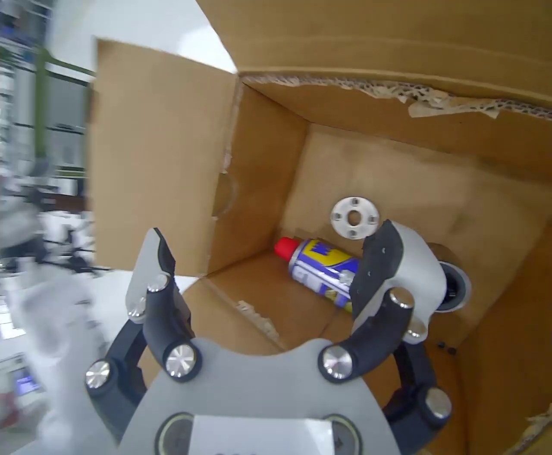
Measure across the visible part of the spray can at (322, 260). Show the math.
True size ≈ 6.1 cm
Edges: (308, 287), (330, 246)
Apparent size = sqrt((330 - 308)^2 + (287 - 246)^2) = 47 px
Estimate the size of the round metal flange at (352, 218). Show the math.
True size ≈ 6.1 cm
Edges: (330, 218), (379, 218)
Apparent size = 379 - 330 = 49 px
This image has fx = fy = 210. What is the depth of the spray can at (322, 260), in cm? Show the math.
Depth = focal length * true size / apparent size = 210 * 6.1 / 47 = 27.3 cm
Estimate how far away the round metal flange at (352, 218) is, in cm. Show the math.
Depth = focal length * true size / apparent size = 210 * 6.1 / 49 = 26.1 cm
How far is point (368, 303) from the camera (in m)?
0.08
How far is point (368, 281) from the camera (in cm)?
9.2
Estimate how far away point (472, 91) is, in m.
0.09
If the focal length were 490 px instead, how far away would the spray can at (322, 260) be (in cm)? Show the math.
Depth = focal length * true size / apparent size = 490 * 6.1 / 47 = 63.6 cm
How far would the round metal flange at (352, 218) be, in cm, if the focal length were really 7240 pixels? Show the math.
Depth = focal length * true size / apparent size = 7240 * 6.1 / 49 = 901.3 cm
